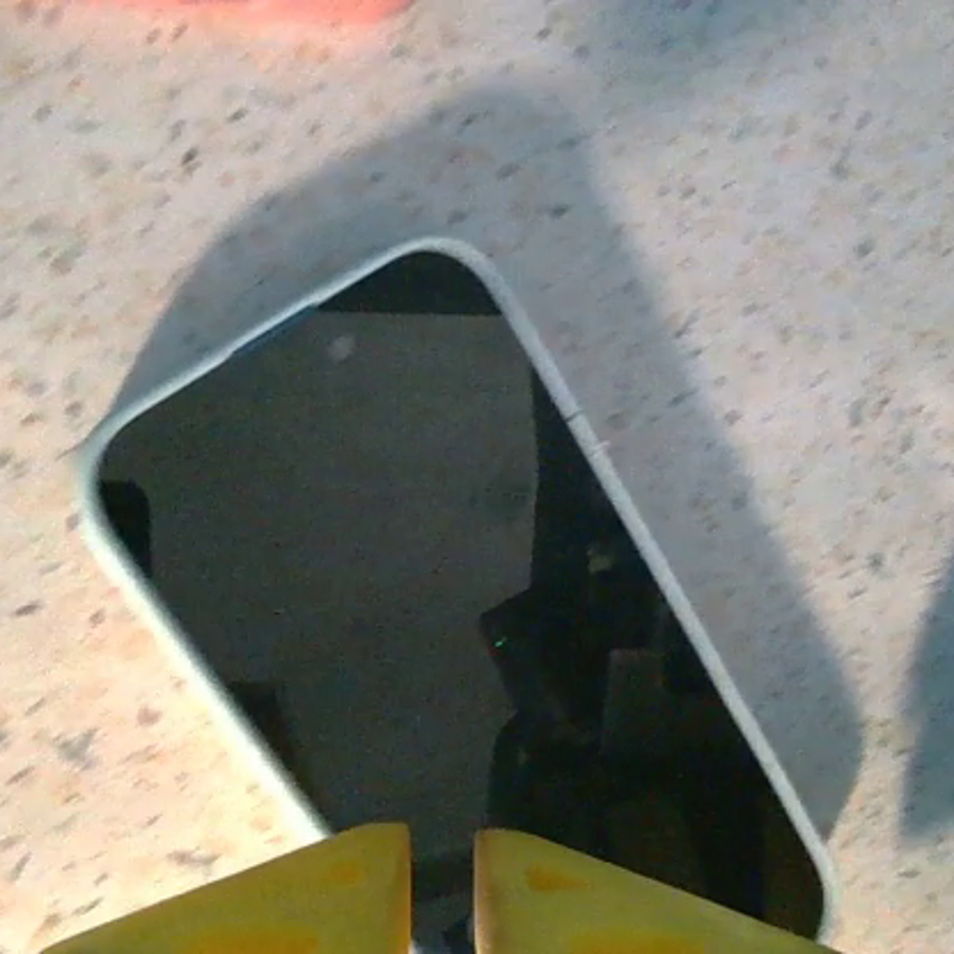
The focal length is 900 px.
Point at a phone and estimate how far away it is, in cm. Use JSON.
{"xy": [370, 510], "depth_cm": 14.1}
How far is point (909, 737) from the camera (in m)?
0.194
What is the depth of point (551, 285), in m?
0.159
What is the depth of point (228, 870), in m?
0.133
